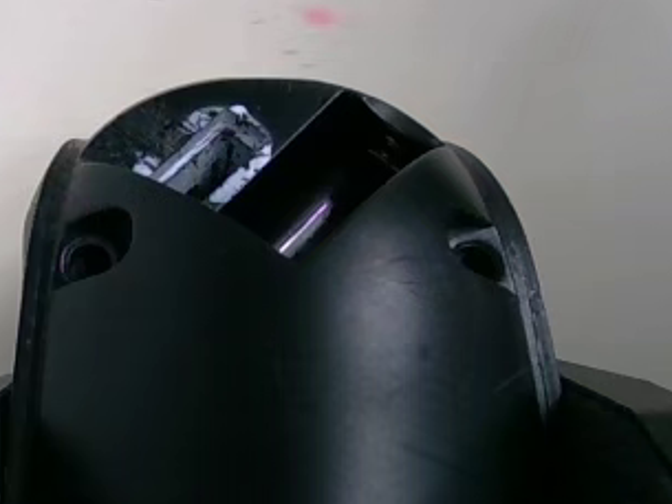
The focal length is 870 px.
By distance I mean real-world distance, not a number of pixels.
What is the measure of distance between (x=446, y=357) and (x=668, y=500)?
2.5 centimetres

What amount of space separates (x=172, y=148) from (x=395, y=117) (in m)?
0.029

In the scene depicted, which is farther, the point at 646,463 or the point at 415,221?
the point at 415,221

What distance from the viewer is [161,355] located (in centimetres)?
8.3

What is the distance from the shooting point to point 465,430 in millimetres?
85

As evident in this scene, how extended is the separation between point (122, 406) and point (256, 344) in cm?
1.4

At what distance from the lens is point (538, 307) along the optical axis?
0.098 m

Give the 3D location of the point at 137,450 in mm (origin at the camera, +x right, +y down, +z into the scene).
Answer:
(-18, 19, 78)

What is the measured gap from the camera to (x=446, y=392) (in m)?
0.086

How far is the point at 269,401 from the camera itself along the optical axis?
0.270 ft

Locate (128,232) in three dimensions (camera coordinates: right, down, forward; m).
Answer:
(-0.023, -0.002, 0.094)

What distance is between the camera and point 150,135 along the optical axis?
0.336ft

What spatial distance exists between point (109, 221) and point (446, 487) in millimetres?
45

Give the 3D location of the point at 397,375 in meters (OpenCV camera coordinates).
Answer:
(0.006, 0.012, 0.086)

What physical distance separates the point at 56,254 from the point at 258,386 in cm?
2.7

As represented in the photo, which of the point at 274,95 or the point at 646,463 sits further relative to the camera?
the point at 274,95

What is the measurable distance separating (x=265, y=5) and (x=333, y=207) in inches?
3.69

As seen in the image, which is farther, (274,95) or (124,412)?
(274,95)

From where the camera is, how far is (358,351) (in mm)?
86

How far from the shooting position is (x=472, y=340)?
0.090m

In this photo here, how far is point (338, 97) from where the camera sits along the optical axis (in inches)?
4.32
